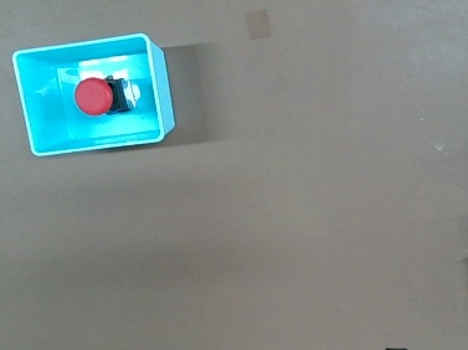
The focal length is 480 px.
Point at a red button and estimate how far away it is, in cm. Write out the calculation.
Pixel: (93, 94)
Endpoints: (93, 77), (93, 116)
Size in the image = 116 - 77 = 39 px
Actual size ≈ 3.9 cm
Depth = focal length · actual size / size in the image = 480 · 3.9 / 39 = 48.0 cm
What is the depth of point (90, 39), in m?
0.550
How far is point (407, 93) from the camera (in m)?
0.541
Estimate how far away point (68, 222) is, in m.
0.591
